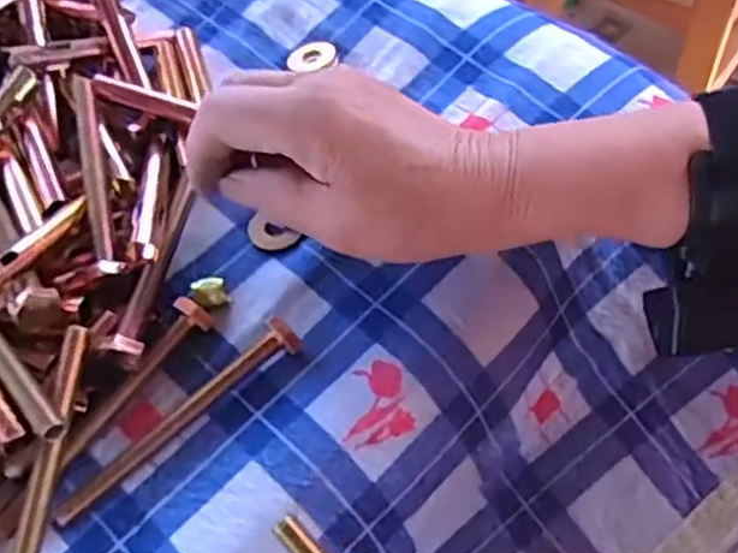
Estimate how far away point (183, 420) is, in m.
0.293
